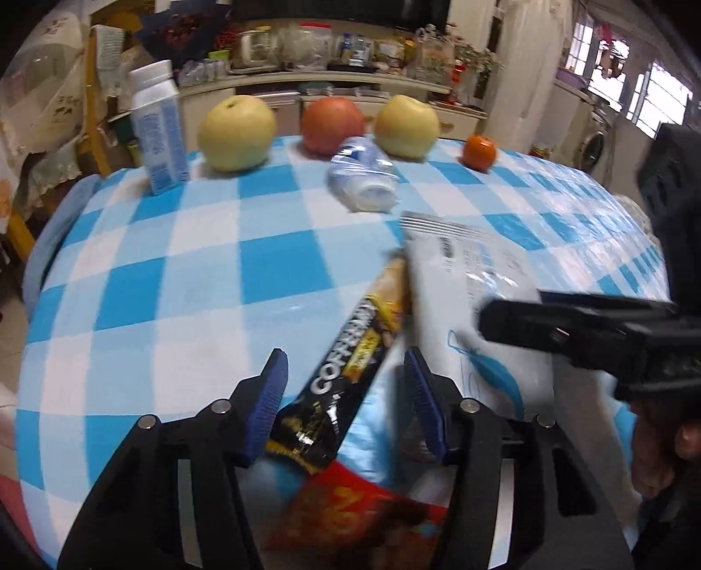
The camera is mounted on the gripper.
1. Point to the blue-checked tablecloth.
(197, 272)
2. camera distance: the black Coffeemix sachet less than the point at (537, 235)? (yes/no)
yes
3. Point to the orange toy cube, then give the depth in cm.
There isn't an orange toy cube in this view.
